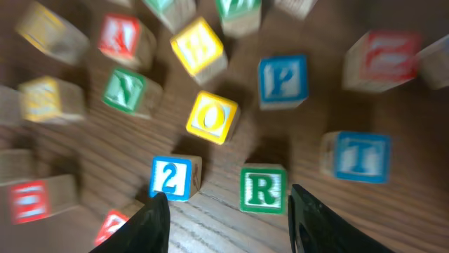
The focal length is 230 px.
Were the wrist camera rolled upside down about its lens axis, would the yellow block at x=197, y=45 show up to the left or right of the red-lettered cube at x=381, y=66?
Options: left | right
right
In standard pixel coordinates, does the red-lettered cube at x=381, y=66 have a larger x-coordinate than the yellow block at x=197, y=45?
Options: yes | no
yes
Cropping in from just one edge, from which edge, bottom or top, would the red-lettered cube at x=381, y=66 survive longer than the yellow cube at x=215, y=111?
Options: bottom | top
bottom
